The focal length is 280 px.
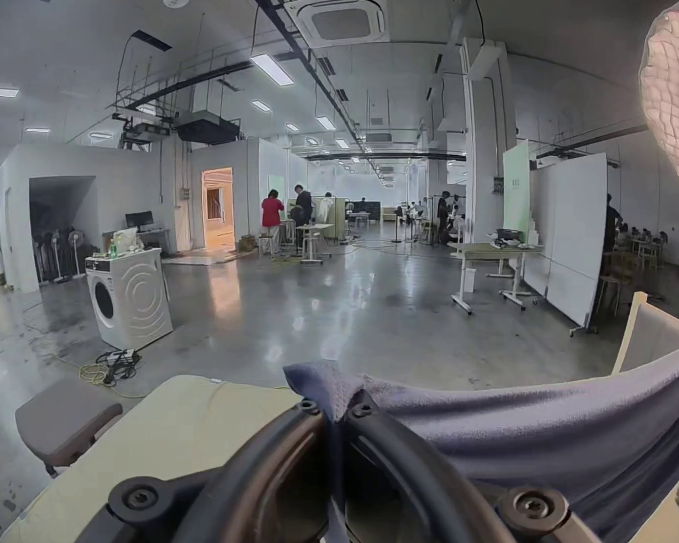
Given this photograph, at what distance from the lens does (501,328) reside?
2.420 m

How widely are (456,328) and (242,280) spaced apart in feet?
11.124

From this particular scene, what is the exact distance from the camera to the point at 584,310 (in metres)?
2.077

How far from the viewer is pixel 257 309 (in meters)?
3.168

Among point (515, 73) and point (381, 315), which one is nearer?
point (381, 315)

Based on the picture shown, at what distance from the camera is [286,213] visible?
6702 millimetres

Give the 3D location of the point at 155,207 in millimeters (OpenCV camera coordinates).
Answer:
(-5063, -1752, 6442)

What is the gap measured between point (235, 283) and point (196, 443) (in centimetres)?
380.4

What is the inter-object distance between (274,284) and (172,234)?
4421 mm

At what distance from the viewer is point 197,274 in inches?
191.95

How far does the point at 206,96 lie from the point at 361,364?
7.174 meters

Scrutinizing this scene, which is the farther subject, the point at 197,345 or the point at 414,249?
the point at 414,249

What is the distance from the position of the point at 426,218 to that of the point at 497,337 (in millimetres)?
4896

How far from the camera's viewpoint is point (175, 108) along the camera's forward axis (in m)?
5.492

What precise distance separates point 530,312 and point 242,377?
3079 millimetres

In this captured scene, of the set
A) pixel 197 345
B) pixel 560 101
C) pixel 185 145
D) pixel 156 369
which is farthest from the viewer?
pixel 185 145

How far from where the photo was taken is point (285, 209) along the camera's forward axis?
22.179ft

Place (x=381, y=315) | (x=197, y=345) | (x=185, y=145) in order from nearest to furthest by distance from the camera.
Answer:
(x=197, y=345) < (x=381, y=315) < (x=185, y=145)

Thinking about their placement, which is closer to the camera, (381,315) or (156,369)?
(156,369)

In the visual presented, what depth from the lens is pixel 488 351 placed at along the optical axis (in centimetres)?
203.6

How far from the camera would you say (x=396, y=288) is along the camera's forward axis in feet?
12.676

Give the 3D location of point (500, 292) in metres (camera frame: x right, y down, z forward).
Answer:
(2.242, 0.293, 3.446)

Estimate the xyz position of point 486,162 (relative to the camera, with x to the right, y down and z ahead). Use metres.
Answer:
(3.072, -2.298, 4.994)
